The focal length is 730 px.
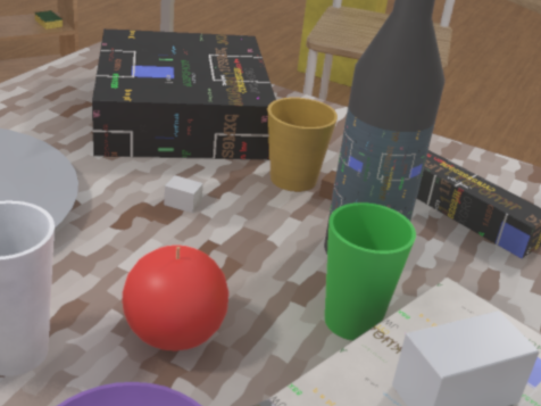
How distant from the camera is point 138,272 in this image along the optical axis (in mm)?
544

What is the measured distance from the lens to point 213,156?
0.83 m

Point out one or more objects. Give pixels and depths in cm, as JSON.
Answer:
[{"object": "bottle", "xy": [396, 91], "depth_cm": 57.8}, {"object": "cup", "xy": [6, 282], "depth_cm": 47.6}, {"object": "box", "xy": [483, 206], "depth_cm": 73.8}]

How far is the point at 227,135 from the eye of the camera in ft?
2.67

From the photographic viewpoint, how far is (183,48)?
91.7cm

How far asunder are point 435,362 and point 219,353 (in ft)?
0.67

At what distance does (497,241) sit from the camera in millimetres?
739

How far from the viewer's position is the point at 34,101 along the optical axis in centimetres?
90.3

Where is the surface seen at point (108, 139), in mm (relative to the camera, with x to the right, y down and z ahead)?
(-179, -70, 796)

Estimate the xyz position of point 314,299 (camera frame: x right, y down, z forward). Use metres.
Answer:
(0.038, 0.085, 0.640)

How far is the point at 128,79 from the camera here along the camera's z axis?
82.2 cm

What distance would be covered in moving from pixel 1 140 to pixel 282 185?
30.8 cm

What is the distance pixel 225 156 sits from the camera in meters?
0.83

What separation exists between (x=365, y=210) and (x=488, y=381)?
19.5cm
